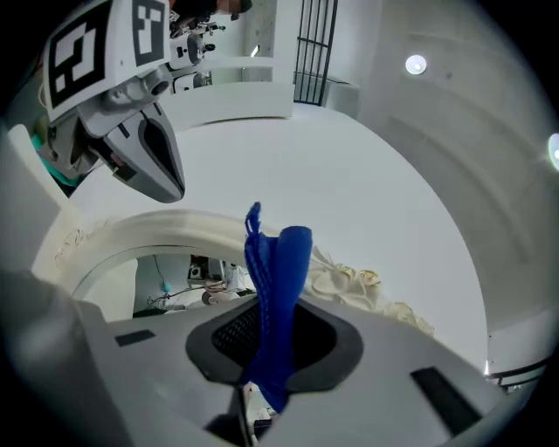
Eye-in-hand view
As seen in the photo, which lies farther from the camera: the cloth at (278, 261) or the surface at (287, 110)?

the surface at (287, 110)

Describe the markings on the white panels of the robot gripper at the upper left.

They have black and white square marker patterns, like fiducial tags.

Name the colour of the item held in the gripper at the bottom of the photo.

Blue

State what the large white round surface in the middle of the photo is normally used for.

It is a table, normally used for putting things on.

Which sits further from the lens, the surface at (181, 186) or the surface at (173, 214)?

the surface at (173, 214)

